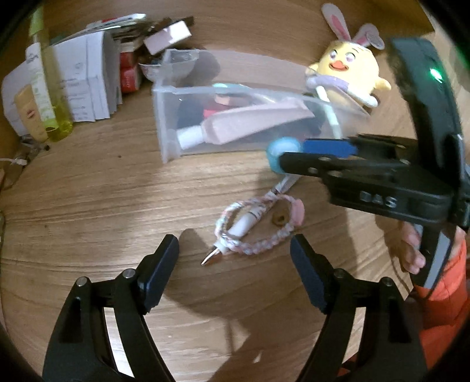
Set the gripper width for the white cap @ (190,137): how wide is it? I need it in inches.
0.9 inches.
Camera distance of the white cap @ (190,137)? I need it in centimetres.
15.6 centimetres.
